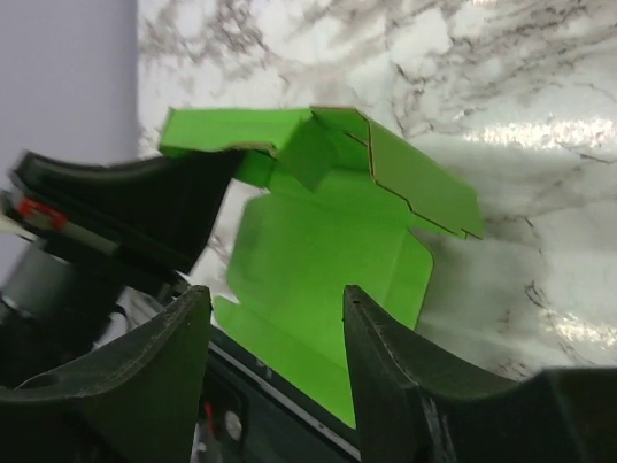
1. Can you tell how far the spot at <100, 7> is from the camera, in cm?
66.8 centimetres
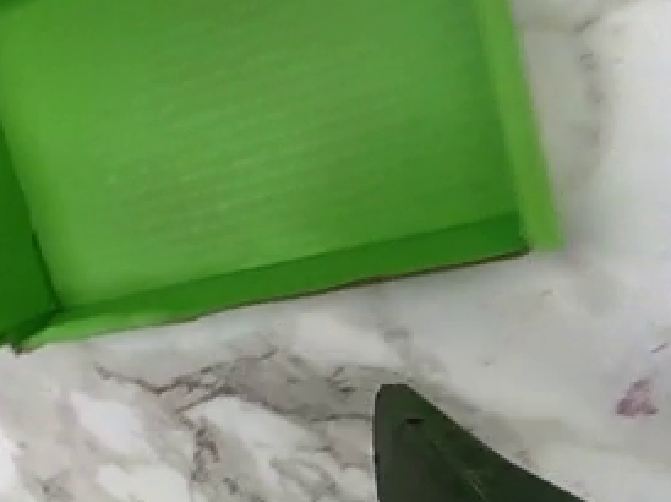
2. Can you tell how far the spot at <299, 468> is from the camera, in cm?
23.0 centimetres
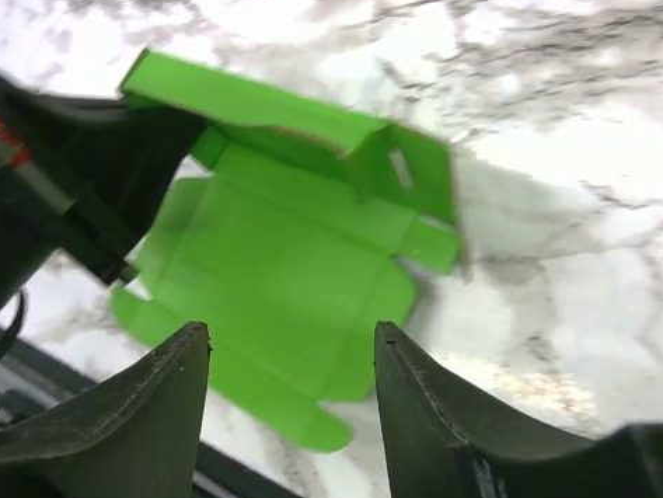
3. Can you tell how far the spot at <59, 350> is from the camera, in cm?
46.8 centimetres
